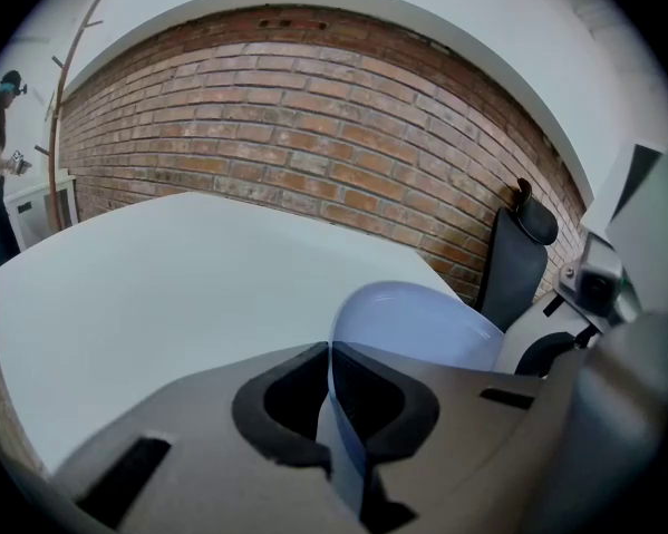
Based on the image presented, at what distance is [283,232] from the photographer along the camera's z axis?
1.196 feet

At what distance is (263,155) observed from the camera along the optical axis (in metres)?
0.420

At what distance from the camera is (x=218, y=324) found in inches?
5.21

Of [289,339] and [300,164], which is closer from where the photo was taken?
[289,339]

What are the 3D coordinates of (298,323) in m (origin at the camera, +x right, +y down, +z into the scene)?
(-0.037, 0.060, 0.170)

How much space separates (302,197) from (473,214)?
59.8 centimetres

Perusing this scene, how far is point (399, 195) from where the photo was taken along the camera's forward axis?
47.6 centimetres

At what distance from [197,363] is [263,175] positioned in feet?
1.673

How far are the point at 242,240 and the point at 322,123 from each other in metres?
0.395

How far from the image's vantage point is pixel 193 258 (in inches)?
7.57

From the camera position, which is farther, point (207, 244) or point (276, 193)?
point (276, 193)

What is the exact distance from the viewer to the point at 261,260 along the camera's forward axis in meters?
0.248

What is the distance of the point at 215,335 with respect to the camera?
12.3 centimetres

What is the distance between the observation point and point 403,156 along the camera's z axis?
42.2cm

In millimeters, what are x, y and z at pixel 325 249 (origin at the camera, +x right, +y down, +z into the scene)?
(-19, -37, 348)

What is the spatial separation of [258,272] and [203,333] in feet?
0.373

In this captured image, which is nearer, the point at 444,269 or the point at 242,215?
the point at 242,215
